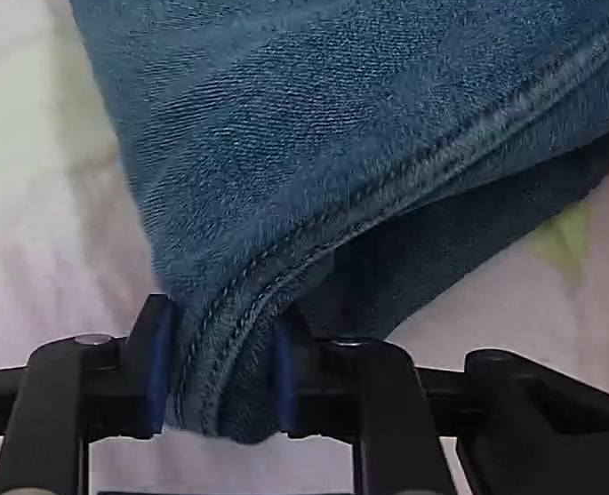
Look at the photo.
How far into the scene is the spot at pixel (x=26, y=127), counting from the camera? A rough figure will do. 231 mm
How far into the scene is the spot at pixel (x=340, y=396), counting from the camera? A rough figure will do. 101 mm
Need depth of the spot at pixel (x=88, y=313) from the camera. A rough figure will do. 208 mm
